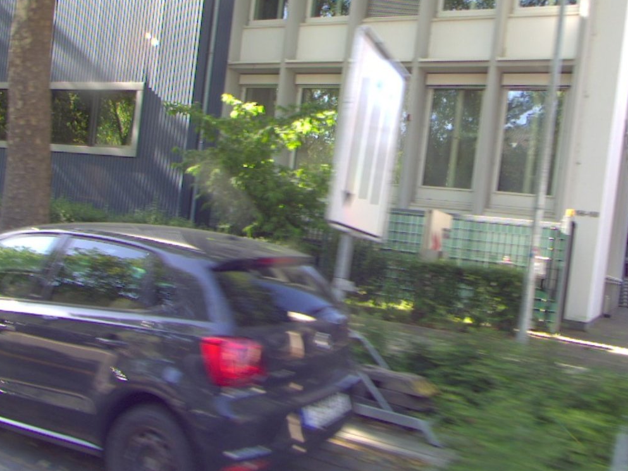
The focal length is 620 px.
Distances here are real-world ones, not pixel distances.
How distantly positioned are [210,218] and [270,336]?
14171mm

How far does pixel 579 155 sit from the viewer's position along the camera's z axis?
1334cm

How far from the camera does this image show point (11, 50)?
870 centimetres

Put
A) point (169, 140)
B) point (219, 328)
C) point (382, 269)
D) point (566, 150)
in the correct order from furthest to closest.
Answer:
point (169, 140)
point (566, 150)
point (382, 269)
point (219, 328)

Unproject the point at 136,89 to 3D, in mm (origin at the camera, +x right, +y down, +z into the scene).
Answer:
(-4671, -3719, 17239)

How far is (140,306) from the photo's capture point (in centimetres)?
346

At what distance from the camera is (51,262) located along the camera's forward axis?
3.75 metres

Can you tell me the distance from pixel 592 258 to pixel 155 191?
1092 centimetres

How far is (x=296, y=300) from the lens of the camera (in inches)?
146

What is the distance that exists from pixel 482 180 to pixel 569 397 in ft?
32.4

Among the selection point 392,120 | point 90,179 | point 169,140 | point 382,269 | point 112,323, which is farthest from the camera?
point 90,179

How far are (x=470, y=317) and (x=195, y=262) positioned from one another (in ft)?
24.5

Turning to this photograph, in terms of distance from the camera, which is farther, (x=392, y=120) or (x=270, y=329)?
(x=392, y=120)

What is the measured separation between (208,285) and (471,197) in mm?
12008

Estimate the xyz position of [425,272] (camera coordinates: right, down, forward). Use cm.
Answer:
(184, 59, 1018)

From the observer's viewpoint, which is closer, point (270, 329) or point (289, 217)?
point (270, 329)

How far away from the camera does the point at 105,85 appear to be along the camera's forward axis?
17.8 meters

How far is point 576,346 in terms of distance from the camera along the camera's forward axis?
1096cm

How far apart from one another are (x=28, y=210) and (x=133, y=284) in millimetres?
6206

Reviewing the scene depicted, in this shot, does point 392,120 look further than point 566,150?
No

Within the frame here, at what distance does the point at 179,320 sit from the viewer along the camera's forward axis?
3.33 metres

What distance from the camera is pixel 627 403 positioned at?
4442mm

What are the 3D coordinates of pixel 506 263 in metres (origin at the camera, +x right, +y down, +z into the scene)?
(3.81, 0.53, 12.02)
